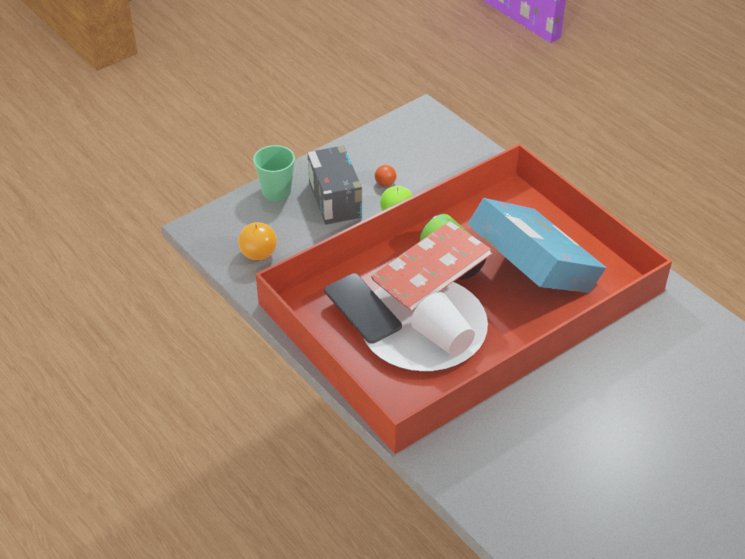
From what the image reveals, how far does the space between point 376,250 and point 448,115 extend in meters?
0.433

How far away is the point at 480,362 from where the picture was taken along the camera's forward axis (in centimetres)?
195.3

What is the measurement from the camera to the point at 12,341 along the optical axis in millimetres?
2882

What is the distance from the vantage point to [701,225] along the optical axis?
3.174 metres

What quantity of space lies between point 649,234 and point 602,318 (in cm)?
122.9

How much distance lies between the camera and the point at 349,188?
214.8cm

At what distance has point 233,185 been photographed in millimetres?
3289

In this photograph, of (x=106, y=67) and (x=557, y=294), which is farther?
(x=106, y=67)

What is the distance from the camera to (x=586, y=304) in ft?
6.710

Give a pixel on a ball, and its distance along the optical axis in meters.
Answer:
(385, 175), 2.239 meters

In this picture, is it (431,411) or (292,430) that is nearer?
(431,411)

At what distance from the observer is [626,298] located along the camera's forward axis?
1.997 m

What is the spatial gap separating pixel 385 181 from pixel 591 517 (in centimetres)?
79.8

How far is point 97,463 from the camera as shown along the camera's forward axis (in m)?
2.626

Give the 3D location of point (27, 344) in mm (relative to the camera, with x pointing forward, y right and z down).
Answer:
(2875, -852, 160)

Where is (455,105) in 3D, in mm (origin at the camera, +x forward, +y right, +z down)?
(3547, 252, -528)

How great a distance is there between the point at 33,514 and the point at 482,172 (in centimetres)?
122.6

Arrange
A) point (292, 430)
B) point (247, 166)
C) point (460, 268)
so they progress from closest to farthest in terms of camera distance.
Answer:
1. point (460, 268)
2. point (292, 430)
3. point (247, 166)
